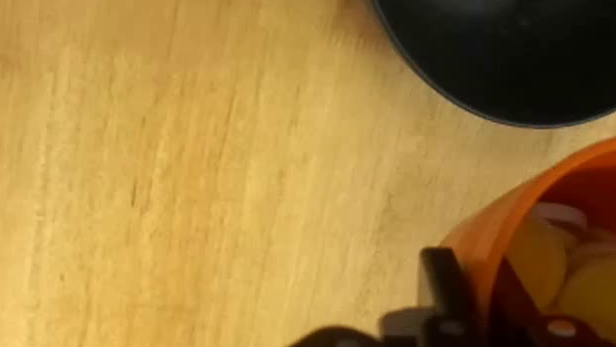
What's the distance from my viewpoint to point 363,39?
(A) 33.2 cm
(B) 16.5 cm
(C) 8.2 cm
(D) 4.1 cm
A
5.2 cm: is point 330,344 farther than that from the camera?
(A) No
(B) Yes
B
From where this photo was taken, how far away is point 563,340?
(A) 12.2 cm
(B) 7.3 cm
A
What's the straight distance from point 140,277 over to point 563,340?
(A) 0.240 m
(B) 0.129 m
A
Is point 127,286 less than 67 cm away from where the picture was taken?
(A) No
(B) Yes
B
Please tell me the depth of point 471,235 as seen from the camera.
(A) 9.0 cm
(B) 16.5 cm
B
